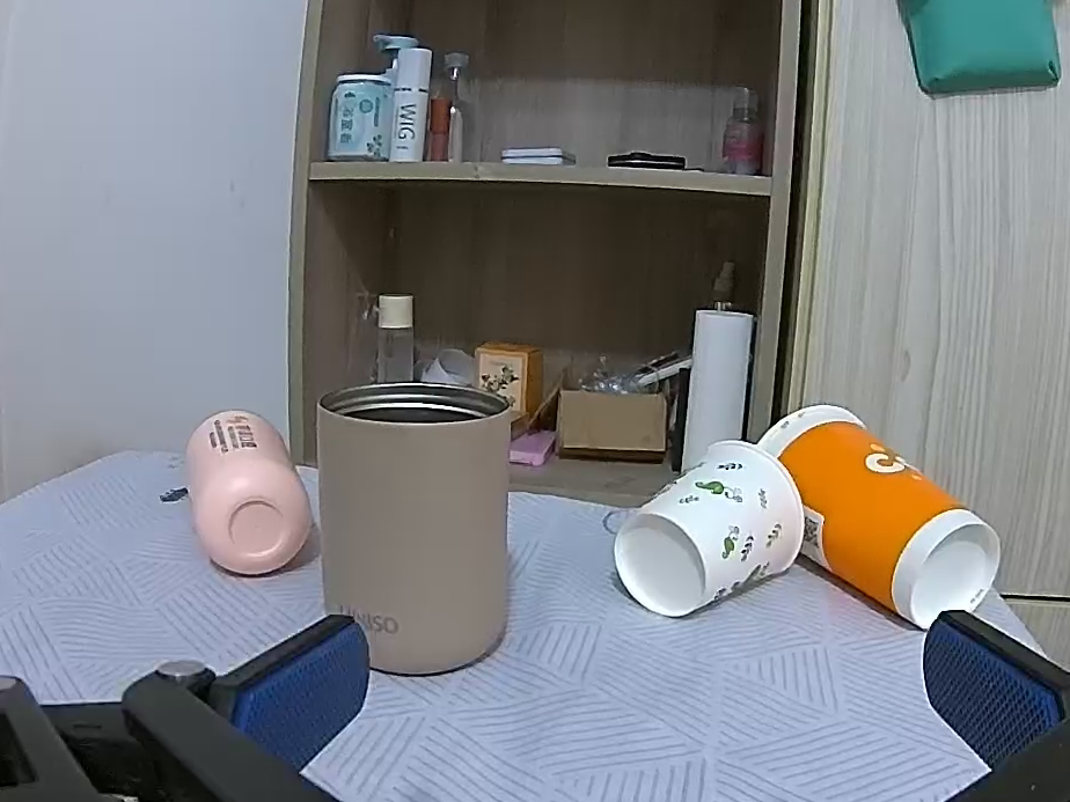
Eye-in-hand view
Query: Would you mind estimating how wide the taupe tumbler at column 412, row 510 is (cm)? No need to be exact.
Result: Approx. 7 cm.
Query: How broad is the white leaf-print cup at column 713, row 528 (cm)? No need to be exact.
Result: Approx. 6 cm.
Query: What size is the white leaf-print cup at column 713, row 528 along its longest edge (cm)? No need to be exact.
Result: Approx. 10 cm.
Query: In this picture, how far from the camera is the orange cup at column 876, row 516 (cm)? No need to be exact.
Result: Approx. 41 cm.
